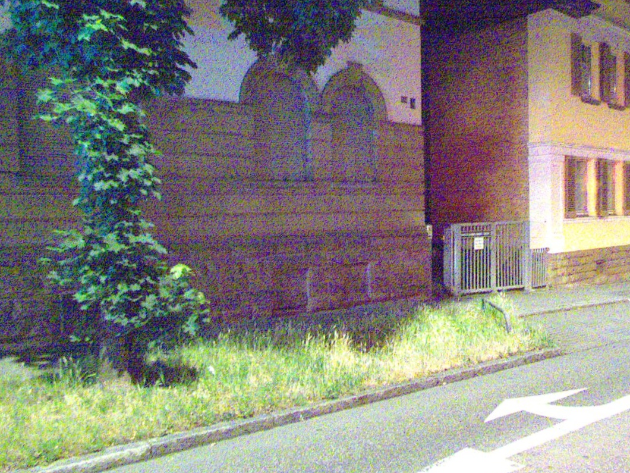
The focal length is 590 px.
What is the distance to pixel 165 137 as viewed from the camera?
807 cm

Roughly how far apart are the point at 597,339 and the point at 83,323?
697 cm

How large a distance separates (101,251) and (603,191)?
48.1ft

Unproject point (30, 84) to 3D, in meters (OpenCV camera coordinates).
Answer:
(-3.43, -1.77, 7.21)

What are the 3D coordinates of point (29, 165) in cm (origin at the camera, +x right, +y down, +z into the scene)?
(-344, -82, 721)

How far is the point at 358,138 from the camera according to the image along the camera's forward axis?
1056 cm

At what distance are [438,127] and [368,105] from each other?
702 centimetres

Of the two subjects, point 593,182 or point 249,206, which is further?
point 593,182

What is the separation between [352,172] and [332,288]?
6.67 feet

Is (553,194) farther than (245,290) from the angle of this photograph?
Yes

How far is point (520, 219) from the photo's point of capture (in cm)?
1363

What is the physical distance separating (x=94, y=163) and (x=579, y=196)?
13811 millimetres

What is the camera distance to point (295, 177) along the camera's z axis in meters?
9.69

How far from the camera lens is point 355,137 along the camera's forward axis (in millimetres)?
10514

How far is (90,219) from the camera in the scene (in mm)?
4821

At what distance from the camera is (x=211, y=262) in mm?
8505

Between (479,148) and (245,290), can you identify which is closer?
(245,290)

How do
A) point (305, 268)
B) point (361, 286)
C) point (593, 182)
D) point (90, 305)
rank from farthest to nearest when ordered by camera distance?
1. point (593, 182)
2. point (361, 286)
3. point (305, 268)
4. point (90, 305)

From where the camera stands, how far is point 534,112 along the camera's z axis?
14.8m

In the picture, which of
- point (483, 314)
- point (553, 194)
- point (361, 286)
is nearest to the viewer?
point (483, 314)

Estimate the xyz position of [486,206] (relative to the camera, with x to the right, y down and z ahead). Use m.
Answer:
(4.70, -0.80, 16.04)

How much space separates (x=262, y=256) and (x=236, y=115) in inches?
81.1

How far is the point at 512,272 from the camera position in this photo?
13.9 m
